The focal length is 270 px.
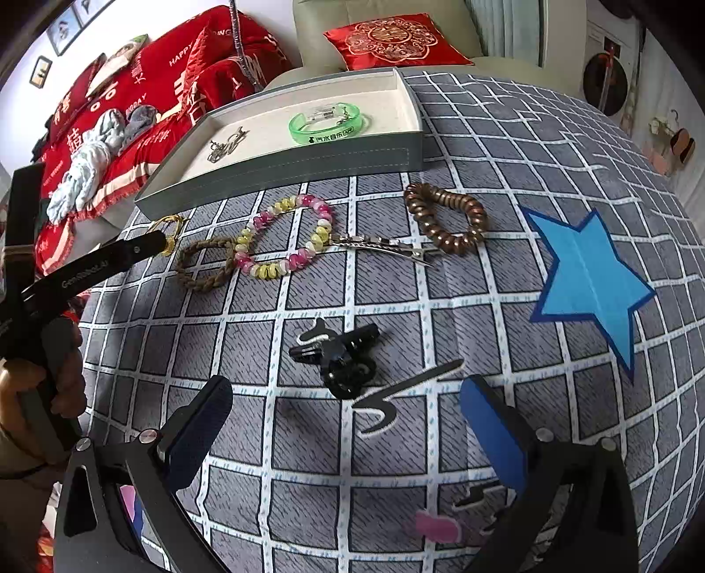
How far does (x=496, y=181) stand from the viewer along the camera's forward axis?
16.9 centimetres

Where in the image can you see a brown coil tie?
(447, 217)

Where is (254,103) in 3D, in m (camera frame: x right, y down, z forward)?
(-0.133, -0.288, 0.301)

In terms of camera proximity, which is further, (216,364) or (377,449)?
(216,364)

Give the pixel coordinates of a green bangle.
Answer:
(329, 122)

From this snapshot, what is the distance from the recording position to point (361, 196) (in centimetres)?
18.3

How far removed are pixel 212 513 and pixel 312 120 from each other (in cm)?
35.0

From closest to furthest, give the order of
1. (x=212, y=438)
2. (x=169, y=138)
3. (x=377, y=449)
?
(x=212, y=438)
(x=377, y=449)
(x=169, y=138)

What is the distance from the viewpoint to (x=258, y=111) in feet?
1.026

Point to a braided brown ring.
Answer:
[204,262]

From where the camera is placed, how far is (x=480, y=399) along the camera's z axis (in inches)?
3.42

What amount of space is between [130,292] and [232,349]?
0.153m

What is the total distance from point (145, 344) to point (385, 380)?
0.175 m

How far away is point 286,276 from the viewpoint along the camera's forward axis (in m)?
0.163

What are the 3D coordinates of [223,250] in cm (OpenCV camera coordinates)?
(-9.2, -3.8, 18.7)

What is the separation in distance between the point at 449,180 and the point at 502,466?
0.184 metres

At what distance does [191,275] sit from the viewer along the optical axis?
183 mm

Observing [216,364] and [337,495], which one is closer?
[337,495]

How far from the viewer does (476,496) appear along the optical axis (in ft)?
0.288

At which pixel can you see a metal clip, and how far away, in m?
(383,245), 0.145 m

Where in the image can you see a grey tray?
(308, 160)

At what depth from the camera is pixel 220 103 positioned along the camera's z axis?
2.067ft
